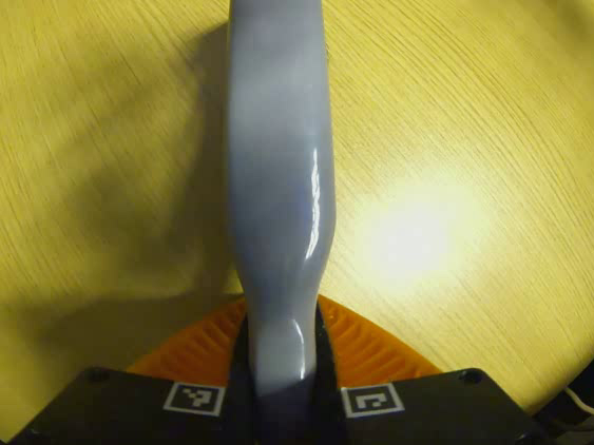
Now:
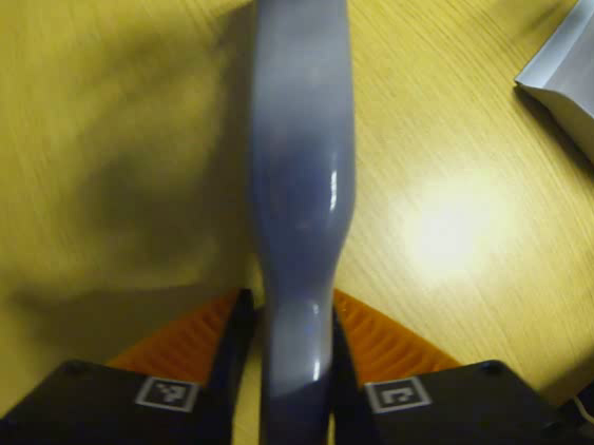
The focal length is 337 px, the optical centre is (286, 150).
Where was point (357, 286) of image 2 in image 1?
[343, 291]
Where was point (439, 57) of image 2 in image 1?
[396, 64]
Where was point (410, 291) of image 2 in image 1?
[394, 289]
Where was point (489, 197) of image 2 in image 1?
[456, 192]
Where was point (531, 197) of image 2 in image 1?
[497, 189]
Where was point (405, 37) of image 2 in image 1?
[362, 47]
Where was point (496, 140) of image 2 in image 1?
[457, 139]
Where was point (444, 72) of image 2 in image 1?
[402, 78]
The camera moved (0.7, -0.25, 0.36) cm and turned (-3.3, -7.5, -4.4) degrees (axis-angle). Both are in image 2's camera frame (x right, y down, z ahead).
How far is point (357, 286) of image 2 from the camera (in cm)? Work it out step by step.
Same point in image 1: (343, 291)
Lens distortion: too large to triangulate
Depth by eye ≈ 13.9 cm
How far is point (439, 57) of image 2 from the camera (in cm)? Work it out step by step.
Same point in image 1: (396, 64)
Lens distortion: too large to triangulate
Depth by eye ≈ 15.9 cm
